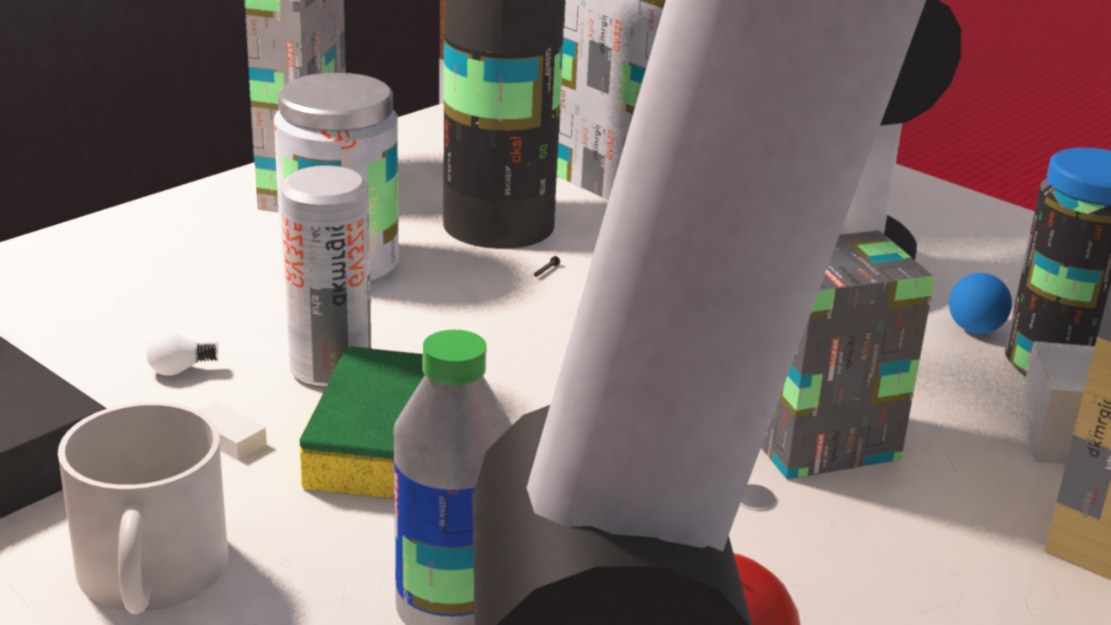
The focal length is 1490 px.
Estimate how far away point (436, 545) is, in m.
0.720
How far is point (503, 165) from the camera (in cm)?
110.4
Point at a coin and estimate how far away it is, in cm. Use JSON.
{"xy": [758, 497], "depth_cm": 86.2}
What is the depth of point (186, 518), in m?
0.743
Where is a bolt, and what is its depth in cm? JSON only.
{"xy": [551, 263], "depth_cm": 110.8}
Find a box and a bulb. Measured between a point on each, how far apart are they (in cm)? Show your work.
Box: pixel (854, 362), depth ≈ 85.7 cm
Bulb: pixel (178, 352), depth ≈ 94.2 cm
Offset across the image ≈ 40.9 cm
Depth offset = 94.2 - 85.7 = 8.5 cm
Total distance = √(offset across the image² + depth offset²) = √(40.9² + 8.5²) = 41.8 cm
